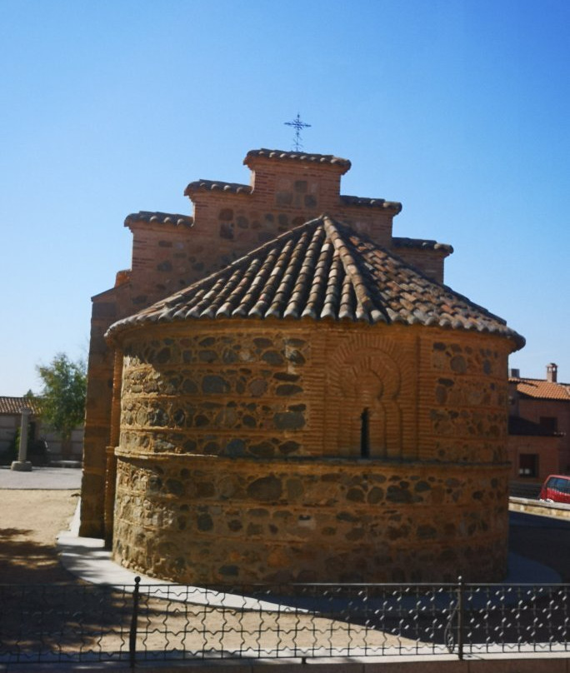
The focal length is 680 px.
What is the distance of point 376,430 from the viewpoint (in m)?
9.09

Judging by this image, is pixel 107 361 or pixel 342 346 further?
pixel 107 361

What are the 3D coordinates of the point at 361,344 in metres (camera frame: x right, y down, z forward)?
(1.01, 0.10, 8.98)

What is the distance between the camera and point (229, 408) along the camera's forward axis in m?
9.00

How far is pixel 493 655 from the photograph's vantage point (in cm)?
615

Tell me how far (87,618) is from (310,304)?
4.58 m

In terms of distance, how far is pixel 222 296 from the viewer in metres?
9.64

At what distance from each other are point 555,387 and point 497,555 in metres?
30.1

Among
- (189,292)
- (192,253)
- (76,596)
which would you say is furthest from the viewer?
(192,253)

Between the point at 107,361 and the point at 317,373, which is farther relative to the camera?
the point at 107,361

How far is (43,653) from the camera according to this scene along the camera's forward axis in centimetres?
577

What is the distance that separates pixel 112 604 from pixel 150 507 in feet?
5.55

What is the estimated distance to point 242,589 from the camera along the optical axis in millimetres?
8750

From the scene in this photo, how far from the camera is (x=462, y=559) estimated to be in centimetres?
934

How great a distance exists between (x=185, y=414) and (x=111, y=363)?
14.3ft

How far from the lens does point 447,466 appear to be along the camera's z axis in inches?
361

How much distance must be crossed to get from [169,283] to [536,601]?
26.2 ft

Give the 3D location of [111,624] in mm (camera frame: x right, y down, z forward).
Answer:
(-1867, 3093, 7293)

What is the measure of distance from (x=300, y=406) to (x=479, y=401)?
271 cm

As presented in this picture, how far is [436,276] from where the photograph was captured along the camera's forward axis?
13875mm

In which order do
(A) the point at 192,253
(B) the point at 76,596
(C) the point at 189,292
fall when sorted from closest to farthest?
(B) the point at 76,596, (C) the point at 189,292, (A) the point at 192,253

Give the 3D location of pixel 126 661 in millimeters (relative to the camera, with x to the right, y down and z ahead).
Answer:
(-1317, 2700, 5633)

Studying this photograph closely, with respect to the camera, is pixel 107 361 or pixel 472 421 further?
pixel 107 361
